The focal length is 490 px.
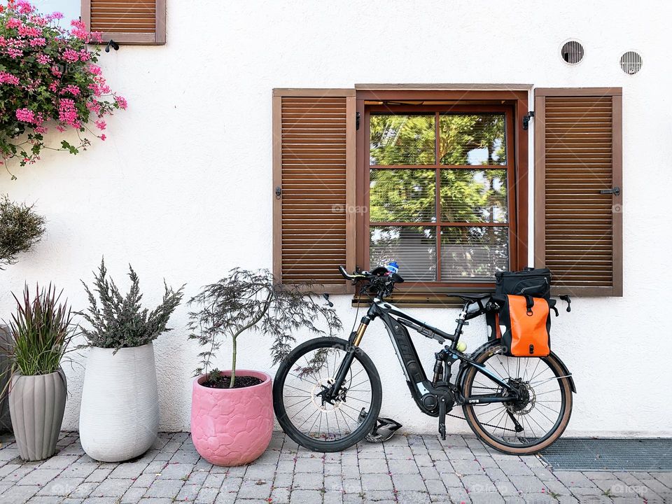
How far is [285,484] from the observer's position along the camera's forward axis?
271 cm

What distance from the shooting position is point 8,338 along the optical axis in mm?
3266

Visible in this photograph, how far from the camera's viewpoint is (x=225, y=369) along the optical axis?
3488 millimetres

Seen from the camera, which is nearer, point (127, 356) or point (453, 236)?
point (127, 356)

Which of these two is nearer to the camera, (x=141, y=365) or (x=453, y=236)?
(x=141, y=365)

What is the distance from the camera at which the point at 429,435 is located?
11.3 ft

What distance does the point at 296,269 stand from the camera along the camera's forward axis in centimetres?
342

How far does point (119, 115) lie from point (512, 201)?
2.92 meters

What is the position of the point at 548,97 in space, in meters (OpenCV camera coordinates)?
(1.50, -1.09, 3.42)

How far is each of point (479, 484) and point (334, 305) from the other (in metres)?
1.44

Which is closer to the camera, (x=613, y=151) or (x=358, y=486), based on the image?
(x=358, y=486)

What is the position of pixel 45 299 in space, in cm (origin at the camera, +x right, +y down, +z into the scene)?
(-189, 31, 317)

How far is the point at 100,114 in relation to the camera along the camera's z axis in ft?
11.0

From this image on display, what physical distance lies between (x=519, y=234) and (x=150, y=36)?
2995mm

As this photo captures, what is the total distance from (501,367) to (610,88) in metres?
2.10

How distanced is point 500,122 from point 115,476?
11.4 ft

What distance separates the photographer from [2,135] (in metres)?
3.25

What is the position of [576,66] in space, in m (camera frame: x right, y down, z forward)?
(1.70, -1.31, 3.44)

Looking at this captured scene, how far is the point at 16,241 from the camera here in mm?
3146

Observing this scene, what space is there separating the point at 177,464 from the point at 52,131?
2.43 meters

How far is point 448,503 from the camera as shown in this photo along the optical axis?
252 centimetres
